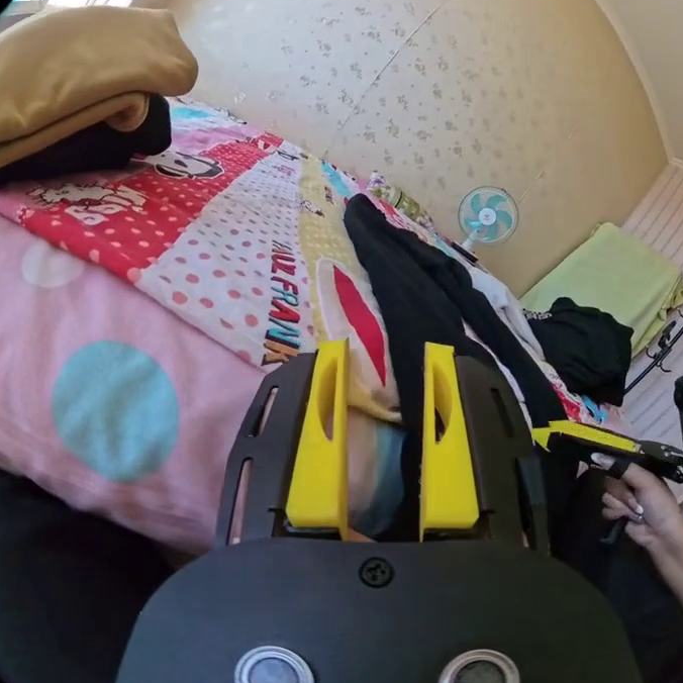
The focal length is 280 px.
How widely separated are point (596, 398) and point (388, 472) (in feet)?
3.040

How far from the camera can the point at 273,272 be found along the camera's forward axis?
0.268 m

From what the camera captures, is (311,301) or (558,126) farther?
(558,126)

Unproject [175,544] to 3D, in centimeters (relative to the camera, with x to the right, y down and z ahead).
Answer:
(-11.3, 12.6, 14.0)

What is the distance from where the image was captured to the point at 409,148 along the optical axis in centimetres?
158.6

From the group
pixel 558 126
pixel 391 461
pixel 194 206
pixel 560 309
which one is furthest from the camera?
pixel 558 126

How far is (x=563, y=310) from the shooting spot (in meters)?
0.825

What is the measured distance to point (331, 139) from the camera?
153.4cm

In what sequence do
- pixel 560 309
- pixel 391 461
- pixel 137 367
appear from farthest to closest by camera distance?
pixel 560 309, pixel 391 461, pixel 137 367

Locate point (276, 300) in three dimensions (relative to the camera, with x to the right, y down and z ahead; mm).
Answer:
(-55, -34, 235)

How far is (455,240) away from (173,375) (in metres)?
2.250

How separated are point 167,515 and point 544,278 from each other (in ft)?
10.112

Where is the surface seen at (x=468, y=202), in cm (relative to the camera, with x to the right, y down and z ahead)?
(82.7, -95.9, 167.6)

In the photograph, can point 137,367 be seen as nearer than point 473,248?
Yes

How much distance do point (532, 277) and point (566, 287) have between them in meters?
0.343

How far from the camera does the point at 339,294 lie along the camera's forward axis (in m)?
0.302

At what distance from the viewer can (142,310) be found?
15.9cm

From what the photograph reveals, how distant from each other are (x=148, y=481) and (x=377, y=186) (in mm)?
1776

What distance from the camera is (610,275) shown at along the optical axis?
174.8 cm

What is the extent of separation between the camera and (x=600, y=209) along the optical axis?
1.843 m

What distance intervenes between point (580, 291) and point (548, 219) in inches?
28.42

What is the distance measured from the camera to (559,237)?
6.686 feet

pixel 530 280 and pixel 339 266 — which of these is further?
pixel 530 280
